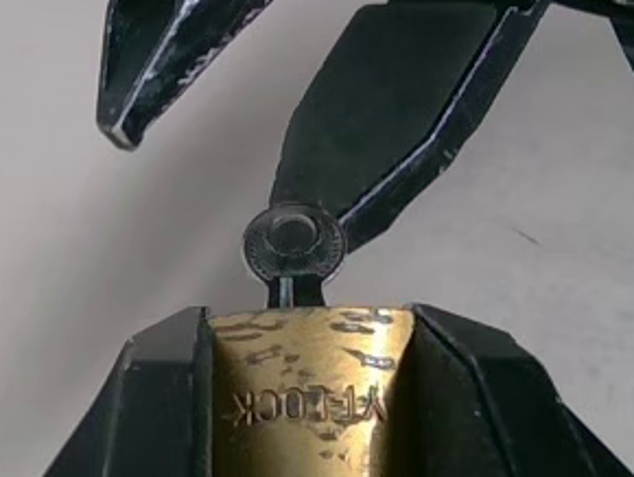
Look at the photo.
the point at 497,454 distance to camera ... 73 millimeters
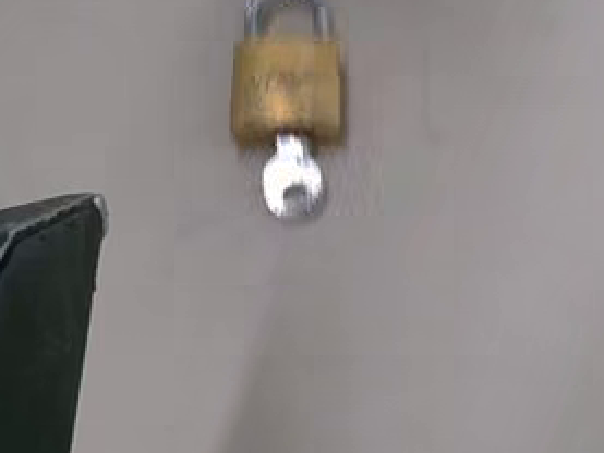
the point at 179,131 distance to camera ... 181 millimeters
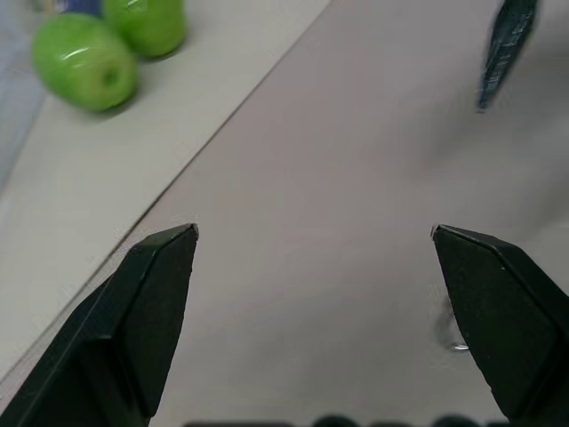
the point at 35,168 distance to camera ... 294 millimeters
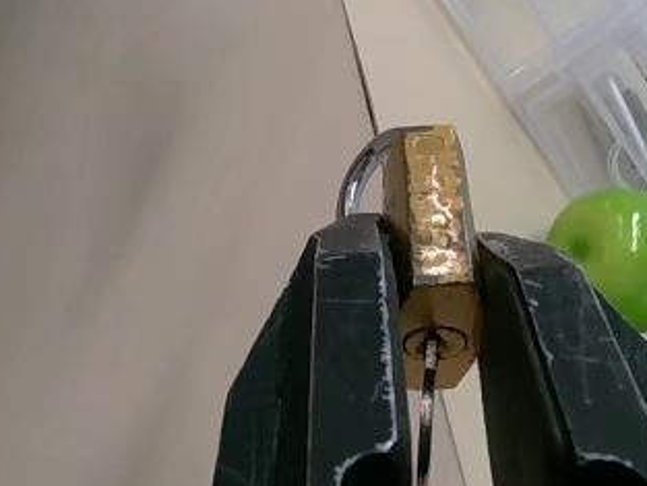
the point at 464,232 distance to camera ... 96 millimeters
